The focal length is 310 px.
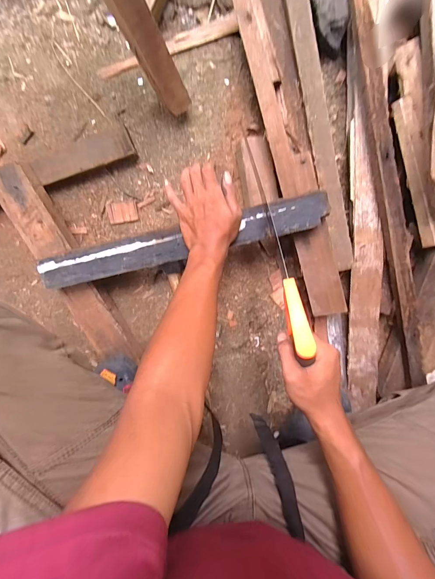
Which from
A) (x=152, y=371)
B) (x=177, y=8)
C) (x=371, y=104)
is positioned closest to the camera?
(x=152, y=371)

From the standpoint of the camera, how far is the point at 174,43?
53.6 centimetres

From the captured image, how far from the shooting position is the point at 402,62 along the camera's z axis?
0.500 metres

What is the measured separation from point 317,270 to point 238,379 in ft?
0.932

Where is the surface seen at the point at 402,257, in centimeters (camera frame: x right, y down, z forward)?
(33.0, -5.8, 53.8)

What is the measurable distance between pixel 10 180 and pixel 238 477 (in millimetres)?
579

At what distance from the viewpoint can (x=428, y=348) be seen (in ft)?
1.967

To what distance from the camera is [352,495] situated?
348 mm

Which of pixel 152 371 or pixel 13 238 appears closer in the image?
pixel 152 371

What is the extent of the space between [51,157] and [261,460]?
0.608 meters

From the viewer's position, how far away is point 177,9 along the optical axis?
0.540 metres

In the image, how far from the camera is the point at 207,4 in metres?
0.537

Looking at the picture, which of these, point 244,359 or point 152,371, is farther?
point 244,359

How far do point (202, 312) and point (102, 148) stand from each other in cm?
37.4

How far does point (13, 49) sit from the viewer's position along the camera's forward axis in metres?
0.533

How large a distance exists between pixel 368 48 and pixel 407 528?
661mm

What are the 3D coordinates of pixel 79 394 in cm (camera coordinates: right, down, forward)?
(-13.3, 10.0, 30.2)

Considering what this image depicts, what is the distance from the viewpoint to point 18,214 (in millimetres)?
520

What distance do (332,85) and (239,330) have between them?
511mm

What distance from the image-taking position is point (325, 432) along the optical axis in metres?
0.366

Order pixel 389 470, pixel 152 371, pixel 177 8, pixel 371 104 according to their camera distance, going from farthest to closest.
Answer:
pixel 177 8 > pixel 371 104 > pixel 389 470 > pixel 152 371

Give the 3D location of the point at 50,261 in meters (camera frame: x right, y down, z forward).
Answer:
(-0.277, -0.048, 0.508)
